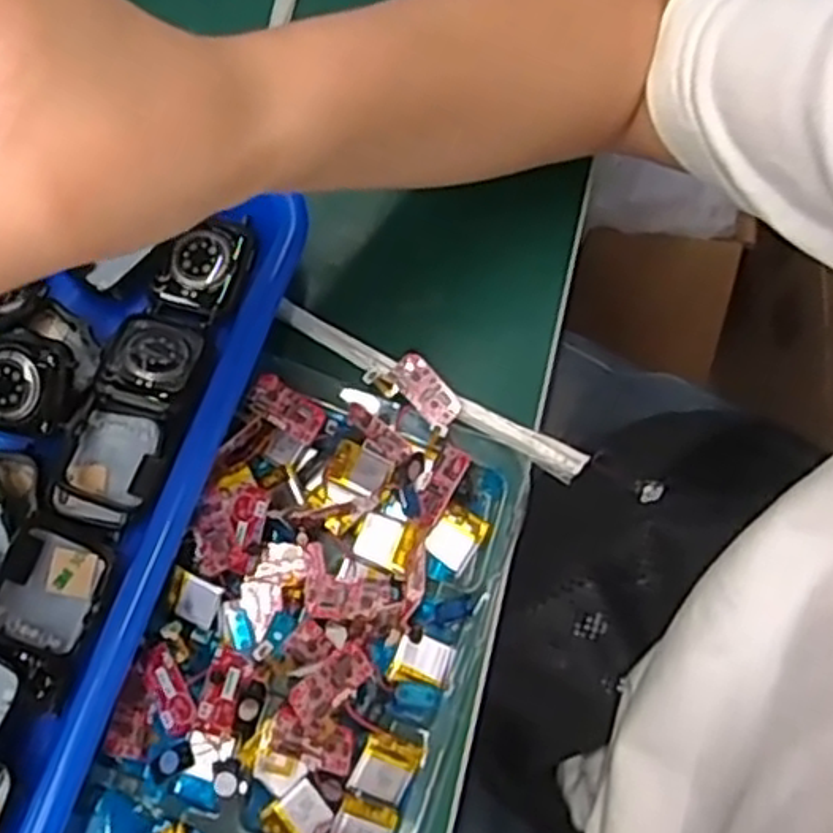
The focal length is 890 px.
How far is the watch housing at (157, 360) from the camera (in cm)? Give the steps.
Opposite edges: (105, 352), (197, 378)
Actual size ≈ 3.5 cm
Apparent size = √((197 - 105)² + (378 - 352)²) = 96 px
Depth = focal length × actual size / apparent size = 890 × 3.5 / 96 = 32.4 cm
